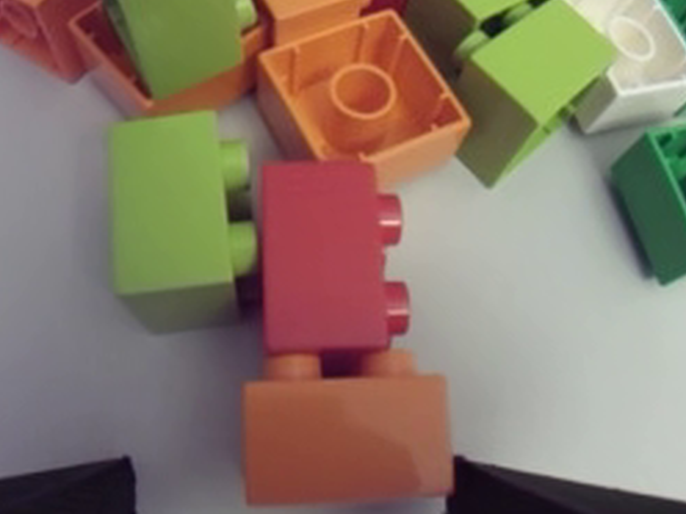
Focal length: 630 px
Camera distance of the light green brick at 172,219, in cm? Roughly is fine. 10 cm, roughly.
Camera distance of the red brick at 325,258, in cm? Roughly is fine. 10 cm, roughly.
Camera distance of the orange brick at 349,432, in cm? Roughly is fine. 9 cm, roughly.
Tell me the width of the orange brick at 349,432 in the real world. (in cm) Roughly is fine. 2 cm
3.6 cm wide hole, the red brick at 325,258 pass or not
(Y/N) Y
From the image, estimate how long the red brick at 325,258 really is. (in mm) Somewhere around 32 mm.
